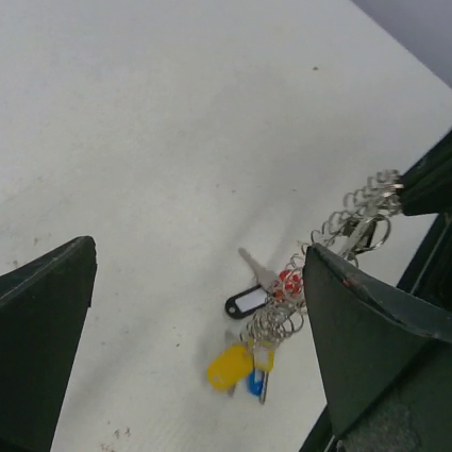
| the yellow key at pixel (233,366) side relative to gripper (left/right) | right |
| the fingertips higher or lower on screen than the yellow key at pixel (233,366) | higher |
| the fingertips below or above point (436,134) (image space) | below |
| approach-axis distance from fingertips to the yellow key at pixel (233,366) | 3.0 centimeters |
